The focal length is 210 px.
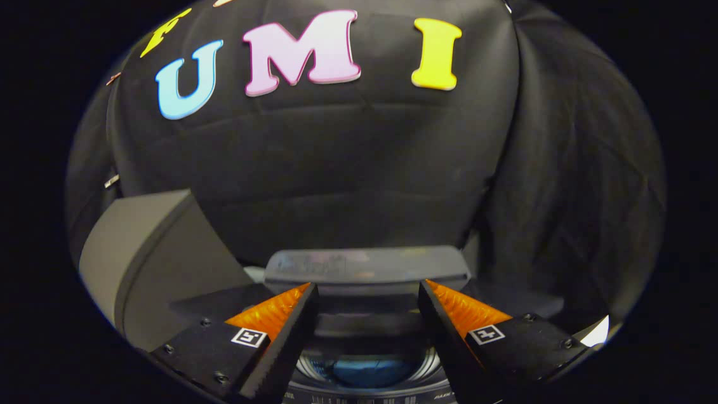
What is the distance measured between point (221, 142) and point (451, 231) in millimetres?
1069

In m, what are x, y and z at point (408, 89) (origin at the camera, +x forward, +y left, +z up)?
(0.544, -0.149, 0.403)

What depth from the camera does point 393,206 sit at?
806 millimetres

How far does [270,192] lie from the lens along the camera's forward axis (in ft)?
2.410

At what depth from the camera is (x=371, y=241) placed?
3.001 feet

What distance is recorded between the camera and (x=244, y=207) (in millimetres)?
762

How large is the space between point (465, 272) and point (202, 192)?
3.137 feet

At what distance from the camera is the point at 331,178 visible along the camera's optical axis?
71.8 centimetres

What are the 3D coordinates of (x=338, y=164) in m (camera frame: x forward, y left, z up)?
(0.692, 0.069, 0.144)

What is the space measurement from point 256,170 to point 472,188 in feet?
2.807

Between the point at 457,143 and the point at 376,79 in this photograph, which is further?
the point at 457,143

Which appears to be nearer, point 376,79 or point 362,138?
point 376,79

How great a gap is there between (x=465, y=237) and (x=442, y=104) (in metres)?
0.762

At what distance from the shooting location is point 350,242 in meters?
0.911

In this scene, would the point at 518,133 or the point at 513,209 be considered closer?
the point at 518,133

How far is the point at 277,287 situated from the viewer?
311 mm

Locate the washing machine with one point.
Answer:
[367,399]

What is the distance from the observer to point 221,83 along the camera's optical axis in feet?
1.502
